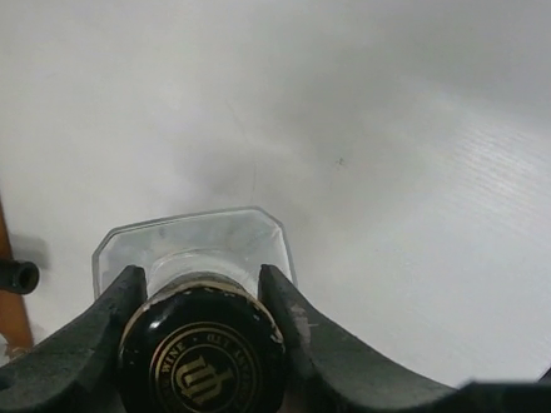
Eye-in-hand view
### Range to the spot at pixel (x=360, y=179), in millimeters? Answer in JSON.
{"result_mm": 310}

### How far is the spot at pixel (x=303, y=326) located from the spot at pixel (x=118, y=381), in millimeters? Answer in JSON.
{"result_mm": 37}

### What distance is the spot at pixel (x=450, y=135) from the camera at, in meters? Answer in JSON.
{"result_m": 0.282}

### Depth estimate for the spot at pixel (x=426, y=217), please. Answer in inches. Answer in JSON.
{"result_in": 11.8}

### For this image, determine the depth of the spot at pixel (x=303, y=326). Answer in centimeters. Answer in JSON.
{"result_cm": 9.7}

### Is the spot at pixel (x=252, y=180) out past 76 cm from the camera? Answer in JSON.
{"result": false}

